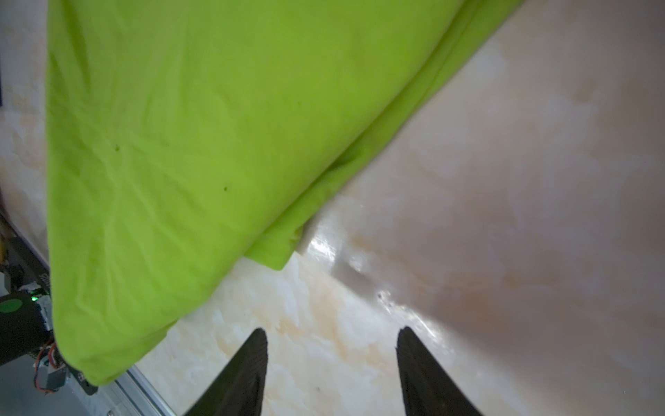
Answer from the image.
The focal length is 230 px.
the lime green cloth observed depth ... 99 millimeters
